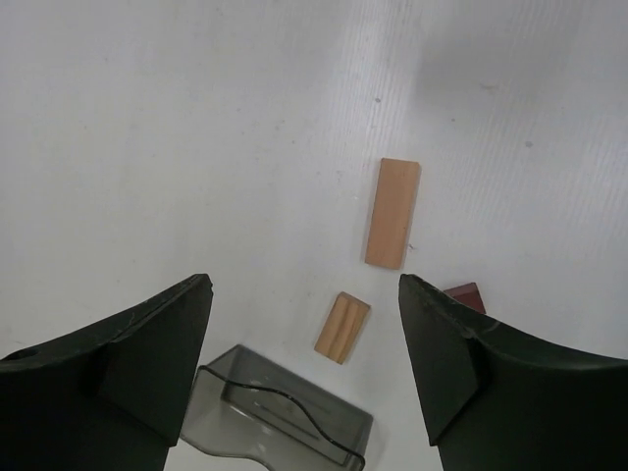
Prompt: How far is the spot at pixel (66, 377) located from the spot at pixel (438, 341)?
Options: 0.21 m | 0.33 m | 0.08 m | 0.13 m
Response: 0.08 m

Prompt: camera distance: the spot at pixel (6, 296) less than the spot at pixel (314, 179)?
Options: Yes | No
Response: No

Prompt: Which one is farther, camera-wise: the spot at pixel (438, 341) or the spot at pixel (307, 60)?
Options: the spot at pixel (307, 60) | the spot at pixel (438, 341)
Response: the spot at pixel (307, 60)

Prompt: From this vantage point, how far off is the spot at pixel (120, 391)?
Options: 0.08 m | 0.04 m | 0.33 m | 0.17 m
Response: 0.08 m

Prompt: From this vantage point, how far off is the spot at pixel (66, 377)?
Options: 0.04 m | 0.07 m
Response: 0.07 m

Prompt: From this vantage point, how far off is the spot at pixel (440, 46)?
Options: 0.30 m | 0.18 m
Response: 0.30 m

